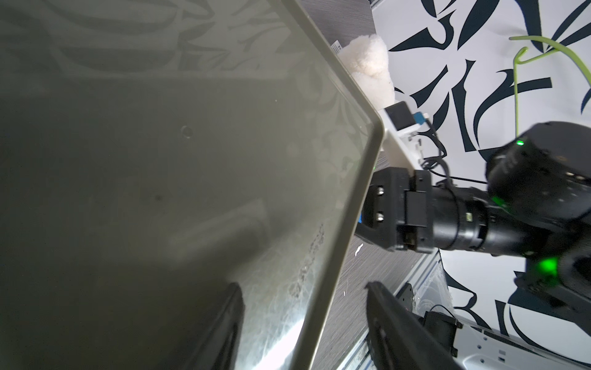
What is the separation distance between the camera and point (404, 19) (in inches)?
23.38

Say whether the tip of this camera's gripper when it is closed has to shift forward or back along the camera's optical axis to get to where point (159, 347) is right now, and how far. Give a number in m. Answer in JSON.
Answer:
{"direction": "back", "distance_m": 0.018}

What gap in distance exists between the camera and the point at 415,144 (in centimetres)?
21.1

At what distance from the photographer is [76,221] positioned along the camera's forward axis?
0.224 feet

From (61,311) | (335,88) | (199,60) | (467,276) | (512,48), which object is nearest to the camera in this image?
(61,311)

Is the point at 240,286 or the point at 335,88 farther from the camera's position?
the point at 335,88

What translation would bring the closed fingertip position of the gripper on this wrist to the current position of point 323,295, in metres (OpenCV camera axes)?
(0.013, 0.015, 0.027)

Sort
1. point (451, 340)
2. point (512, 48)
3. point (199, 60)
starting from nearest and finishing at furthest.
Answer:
1. point (199, 60)
2. point (451, 340)
3. point (512, 48)

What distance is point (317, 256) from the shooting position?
12.5cm

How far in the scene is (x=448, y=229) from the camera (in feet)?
0.587

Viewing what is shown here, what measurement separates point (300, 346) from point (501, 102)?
2.160 feet

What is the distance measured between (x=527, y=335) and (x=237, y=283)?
91.8cm

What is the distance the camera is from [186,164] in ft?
0.292

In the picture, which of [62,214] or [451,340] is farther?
[451,340]

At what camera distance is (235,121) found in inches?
4.07

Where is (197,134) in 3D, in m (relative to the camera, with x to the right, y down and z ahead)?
(-0.047, -0.018, 0.093)

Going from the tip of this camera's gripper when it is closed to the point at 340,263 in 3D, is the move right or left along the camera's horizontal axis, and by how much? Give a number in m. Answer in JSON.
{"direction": "right", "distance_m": 0.024}

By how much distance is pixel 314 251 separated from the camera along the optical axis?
12.4 centimetres

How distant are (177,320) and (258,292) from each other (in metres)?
0.035

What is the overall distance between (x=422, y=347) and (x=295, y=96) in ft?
0.393

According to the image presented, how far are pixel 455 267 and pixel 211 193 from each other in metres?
0.859

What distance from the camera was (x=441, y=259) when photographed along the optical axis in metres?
0.717

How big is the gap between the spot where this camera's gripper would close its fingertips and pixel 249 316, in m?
0.028

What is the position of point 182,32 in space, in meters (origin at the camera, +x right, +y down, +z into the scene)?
(-0.053, -0.061, 0.092)

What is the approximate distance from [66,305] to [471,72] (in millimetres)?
732

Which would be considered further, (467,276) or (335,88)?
(467,276)

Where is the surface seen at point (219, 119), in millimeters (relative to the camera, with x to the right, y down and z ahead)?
(-39, -26, 99)
